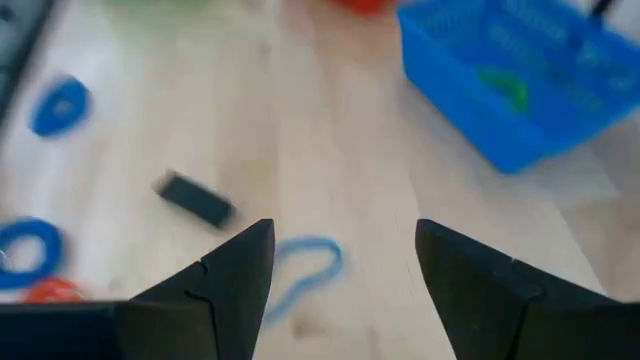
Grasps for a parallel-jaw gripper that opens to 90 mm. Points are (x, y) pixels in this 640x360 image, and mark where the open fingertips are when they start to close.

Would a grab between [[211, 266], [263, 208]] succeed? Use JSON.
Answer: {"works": false, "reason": "misses"}

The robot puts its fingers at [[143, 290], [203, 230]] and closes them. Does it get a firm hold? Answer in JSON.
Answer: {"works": false, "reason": "finger_hits_object"}

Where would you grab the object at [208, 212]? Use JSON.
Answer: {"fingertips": [[179, 228], [216, 181]]}

